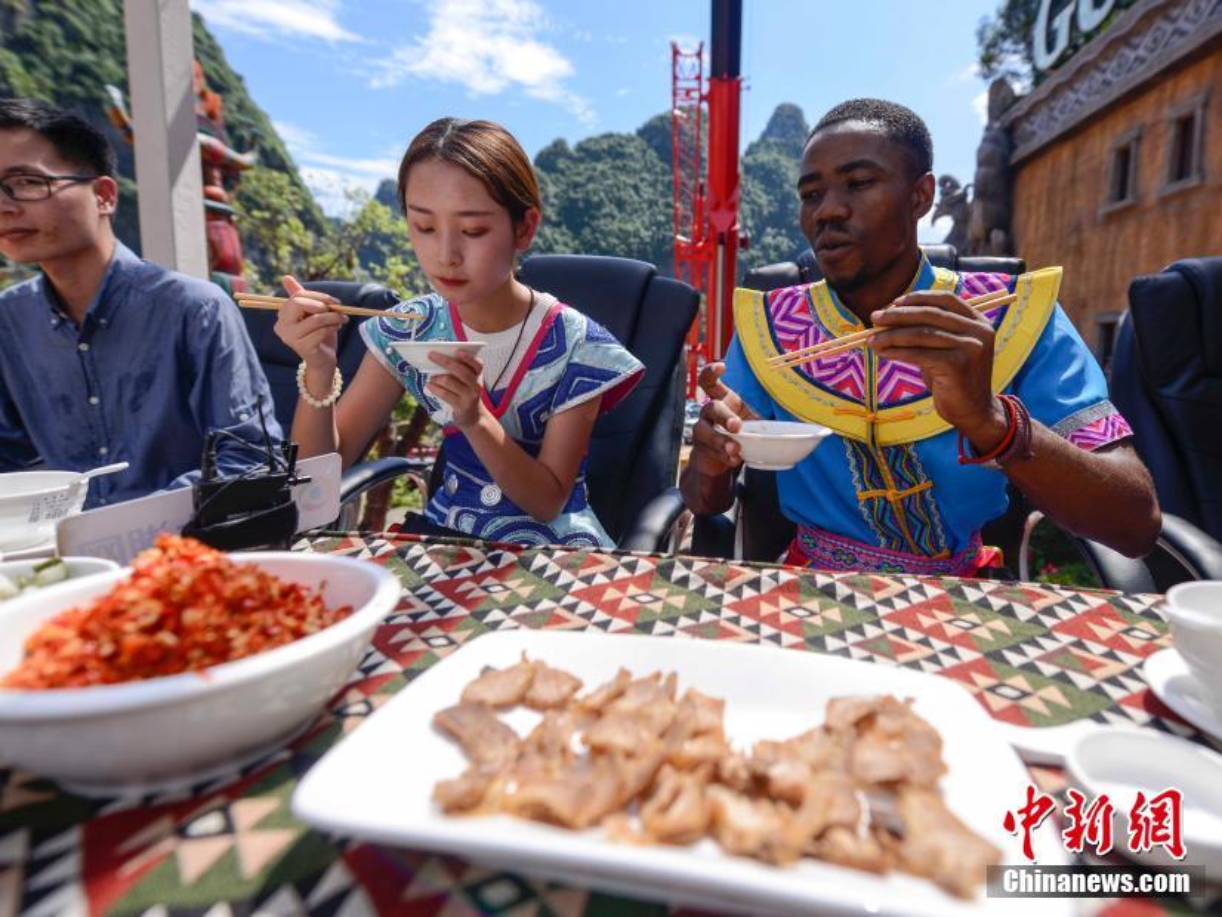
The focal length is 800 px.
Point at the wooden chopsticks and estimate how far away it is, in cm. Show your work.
Pixel: (867, 335)
Opposite edges: (770, 364), (1015, 293)
Apparent span = sqrt((1015 - 770)**2 + (364 - 293)**2) = 255 px
Physical span ~ 23.1 cm
Distance from the camera = focal length * physical span / apparent span = 800 * 23.1 / 255 = 72.5 cm
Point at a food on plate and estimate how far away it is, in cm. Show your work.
Pixel: (712, 780)
Opposite edges: (437, 726), (996, 851)
Apparent span = sqrt((996 - 437)**2 + (851 - 726)**2) = 573 px
Physical span ~ 26.7 cm
Distance from the camera = focal length * physical span / apparent span = 800 * 26.7 / 573 = 37.3 cm
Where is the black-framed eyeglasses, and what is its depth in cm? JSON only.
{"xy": [9, 187], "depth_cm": 80.4}
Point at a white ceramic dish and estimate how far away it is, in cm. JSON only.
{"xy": [145, 707], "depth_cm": 34.8}
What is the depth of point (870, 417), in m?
0.868
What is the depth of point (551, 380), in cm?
91.8
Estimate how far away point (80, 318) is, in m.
0.929
